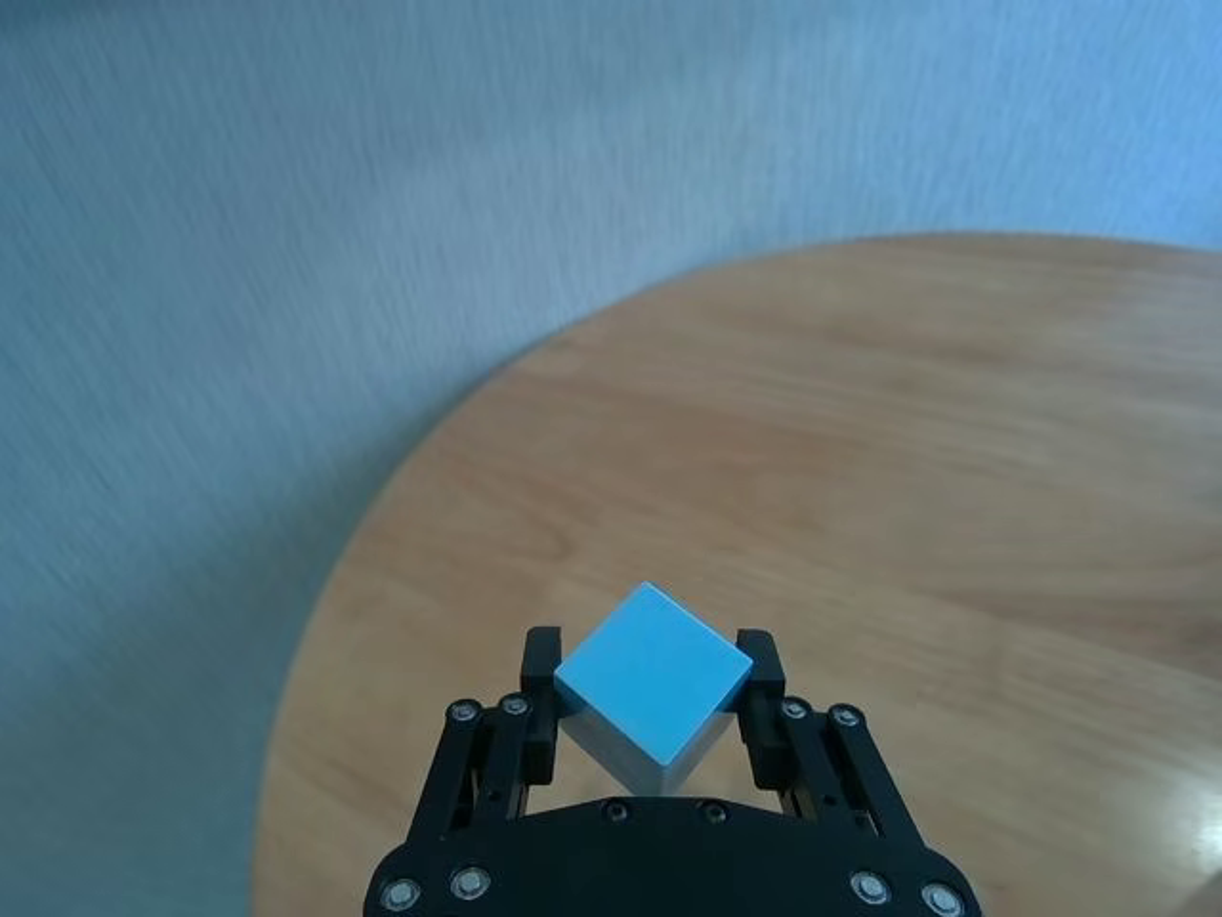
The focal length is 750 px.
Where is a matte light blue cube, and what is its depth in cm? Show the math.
Pixel: (652, 682)
Edges: (595, 757), (700, 622)
Span in the image = √((700 − 595)² + (757 − 622)²) = 171 px
Physical span ≈ 3.8 cm
Depth = focal length × physical span / span in the image = 750 × 3.8 / 171 = 16.7 cm
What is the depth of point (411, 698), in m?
0.284
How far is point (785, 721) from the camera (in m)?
0.147
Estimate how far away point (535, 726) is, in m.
0.146
